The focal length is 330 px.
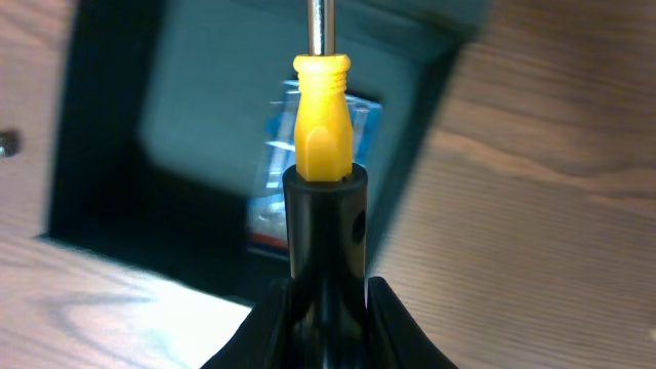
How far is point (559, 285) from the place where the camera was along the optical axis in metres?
0.277

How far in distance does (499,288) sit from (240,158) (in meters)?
0.241

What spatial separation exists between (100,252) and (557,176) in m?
0.329

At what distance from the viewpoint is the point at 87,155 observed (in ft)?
0.687

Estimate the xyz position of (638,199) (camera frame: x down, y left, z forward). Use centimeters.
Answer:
(1.3, -24.7, 26.0)

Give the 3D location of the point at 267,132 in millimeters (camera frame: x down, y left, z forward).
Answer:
(-39, 45, 256)

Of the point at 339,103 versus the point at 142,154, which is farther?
the point at 142,154

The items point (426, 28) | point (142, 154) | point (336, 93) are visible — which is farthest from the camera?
point (142, 154)

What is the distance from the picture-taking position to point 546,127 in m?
0.251

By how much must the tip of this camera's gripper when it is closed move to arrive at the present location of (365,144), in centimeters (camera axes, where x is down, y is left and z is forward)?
(-6.5, -3.1, 16.2)

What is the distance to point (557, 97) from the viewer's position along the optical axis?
0.246 m

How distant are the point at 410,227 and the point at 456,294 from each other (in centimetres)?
7.3

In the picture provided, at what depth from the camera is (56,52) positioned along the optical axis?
25.1cm

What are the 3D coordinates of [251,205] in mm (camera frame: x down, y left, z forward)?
(18, 59, 266)

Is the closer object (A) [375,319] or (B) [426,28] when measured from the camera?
(A) [375,319]

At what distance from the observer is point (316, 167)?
7.3cm

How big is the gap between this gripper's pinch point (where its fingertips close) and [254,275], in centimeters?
16.7

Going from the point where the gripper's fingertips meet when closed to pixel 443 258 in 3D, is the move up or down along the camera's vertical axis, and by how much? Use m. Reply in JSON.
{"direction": "down", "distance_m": 0.028}

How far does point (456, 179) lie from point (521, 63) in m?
0.097

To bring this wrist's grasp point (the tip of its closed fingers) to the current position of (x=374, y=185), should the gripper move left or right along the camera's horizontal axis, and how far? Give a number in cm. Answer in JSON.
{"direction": "right", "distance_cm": 3.9}

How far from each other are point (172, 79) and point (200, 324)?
20.9 cm

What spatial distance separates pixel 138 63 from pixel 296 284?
8.57 inches

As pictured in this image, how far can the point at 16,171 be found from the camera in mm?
272

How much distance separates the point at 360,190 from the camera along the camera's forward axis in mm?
72

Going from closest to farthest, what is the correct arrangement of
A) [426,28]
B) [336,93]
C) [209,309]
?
[336,93] → [426,28] → [209,309]

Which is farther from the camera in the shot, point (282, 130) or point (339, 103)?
point (282, 130)

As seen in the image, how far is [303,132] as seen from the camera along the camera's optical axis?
0.072 metres
